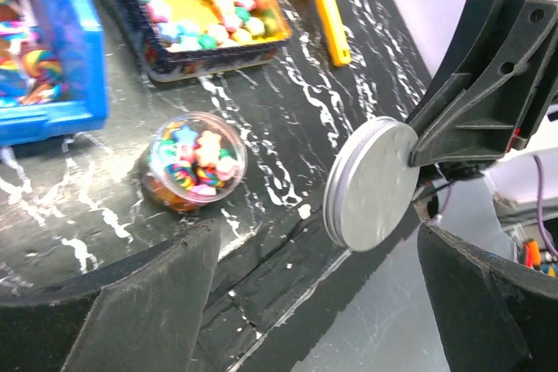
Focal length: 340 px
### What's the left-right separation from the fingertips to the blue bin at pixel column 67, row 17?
Left 17.2 centimetres.

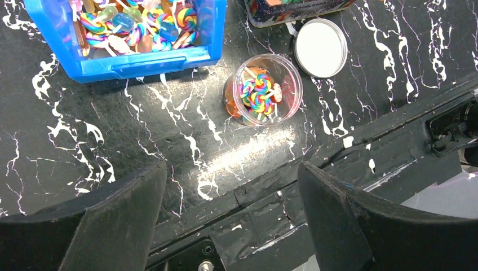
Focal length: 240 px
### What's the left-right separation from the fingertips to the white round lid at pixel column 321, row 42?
Right 13.0 centimetres.

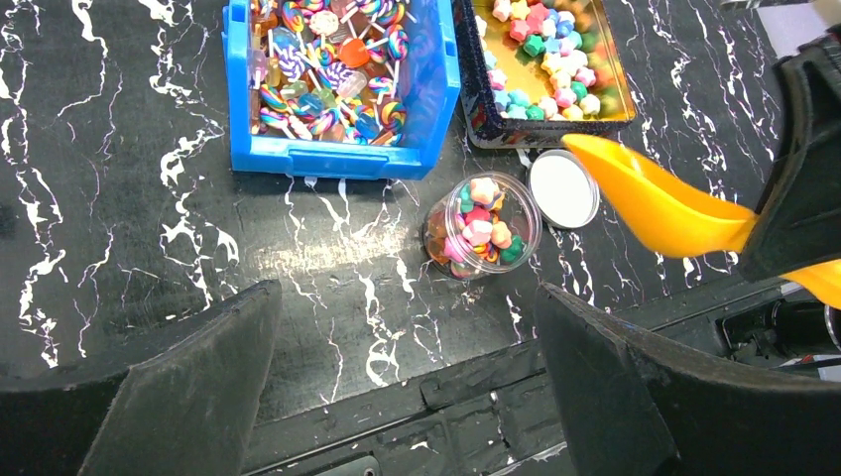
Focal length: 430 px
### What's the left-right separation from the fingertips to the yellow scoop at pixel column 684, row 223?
Right 16.0 centimetres.

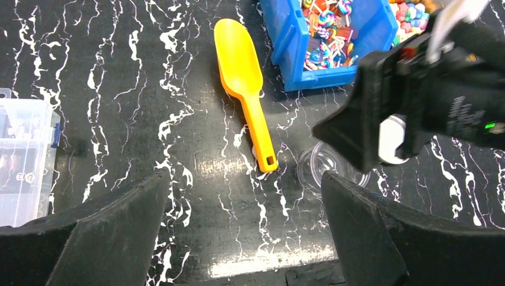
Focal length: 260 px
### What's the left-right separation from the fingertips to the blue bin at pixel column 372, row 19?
Right 19.0 centimetres.

